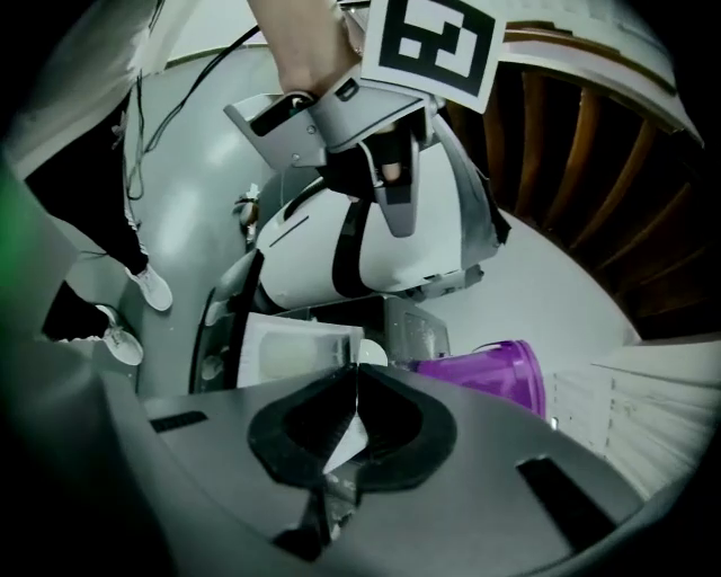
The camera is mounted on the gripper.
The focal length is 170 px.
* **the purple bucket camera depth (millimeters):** 171
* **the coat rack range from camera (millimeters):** No coat rack in this image
